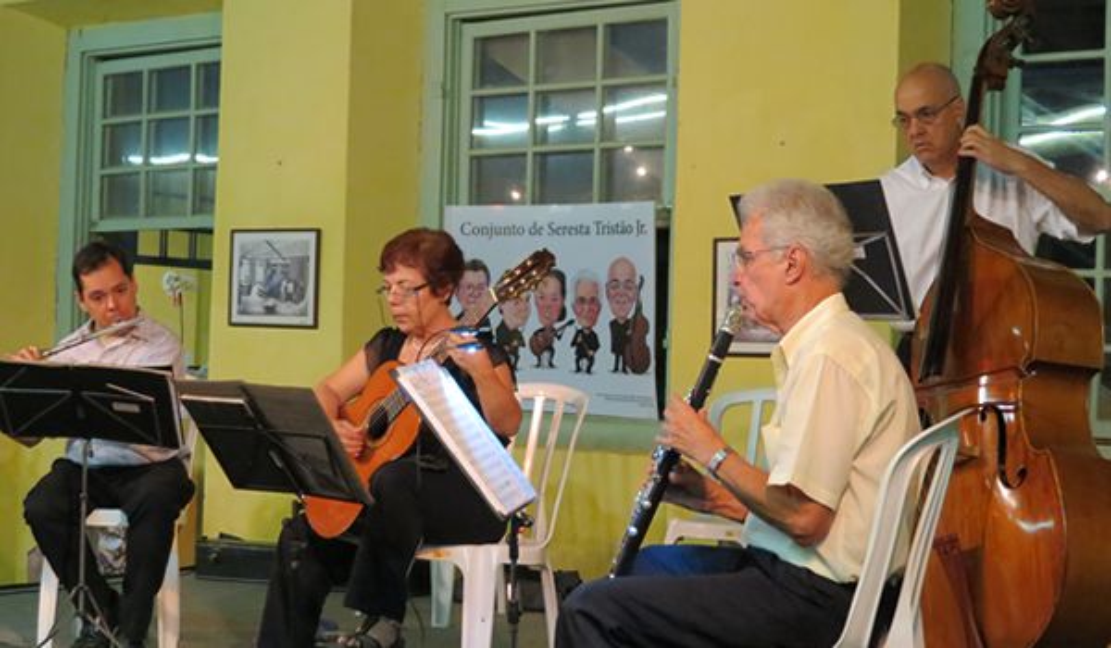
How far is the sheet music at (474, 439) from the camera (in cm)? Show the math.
Endpoints: (412, 363), (521, 510)
True size ≈ 37.4 cm
Size in pixels = √((521 − 412)² + (510 − 363)²) = 183 px
Focal length ≈ 1190 px
Distance from the camera = focal length × true size / size in pixels = 1190 × 37.4 / 183 = 243.2 cm
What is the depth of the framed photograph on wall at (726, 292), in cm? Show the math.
Endpoints: (715, 238), (762, 356)
True size ≈ 42.2 cm
Size in pixels = √((762 − 715)² + (356 − 238)²) = 127 px
Distance from the camera = focal length × true size / size in pixels = 1190 × 42.2 / 127 = 395.4 cm
